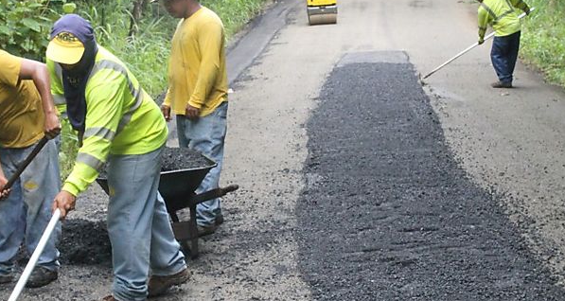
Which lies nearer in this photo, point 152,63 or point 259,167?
point 259,167

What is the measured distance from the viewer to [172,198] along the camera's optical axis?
228 inches

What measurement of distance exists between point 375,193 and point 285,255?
159 centimetres

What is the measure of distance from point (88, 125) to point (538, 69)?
11.7 meters

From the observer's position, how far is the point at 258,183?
803 centimetres

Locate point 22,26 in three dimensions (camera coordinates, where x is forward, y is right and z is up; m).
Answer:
(9.20, -2.72, 1.29)

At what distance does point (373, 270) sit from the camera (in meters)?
5.71

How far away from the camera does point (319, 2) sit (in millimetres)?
19428

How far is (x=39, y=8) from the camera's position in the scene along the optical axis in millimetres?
9540

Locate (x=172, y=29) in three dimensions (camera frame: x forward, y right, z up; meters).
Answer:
(16.34, -2.03, 2.23)

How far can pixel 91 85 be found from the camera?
181 inches

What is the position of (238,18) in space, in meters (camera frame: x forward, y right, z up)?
(19.93, -1.00, 2.97)

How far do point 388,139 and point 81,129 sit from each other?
496 centimetres

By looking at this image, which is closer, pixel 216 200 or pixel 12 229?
pixel 12 229

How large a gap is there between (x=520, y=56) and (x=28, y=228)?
1233cm

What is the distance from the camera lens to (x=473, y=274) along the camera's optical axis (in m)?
5.62

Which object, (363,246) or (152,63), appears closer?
(363,246)

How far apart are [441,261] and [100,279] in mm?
2214

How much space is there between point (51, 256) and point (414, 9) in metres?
17.3

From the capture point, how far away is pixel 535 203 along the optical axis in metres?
7.27

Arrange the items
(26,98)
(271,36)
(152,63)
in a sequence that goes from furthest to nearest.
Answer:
(271,36) > (152,63) > (26,98)

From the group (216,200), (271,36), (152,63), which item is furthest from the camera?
(271,36)

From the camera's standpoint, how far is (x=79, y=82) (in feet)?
15.5
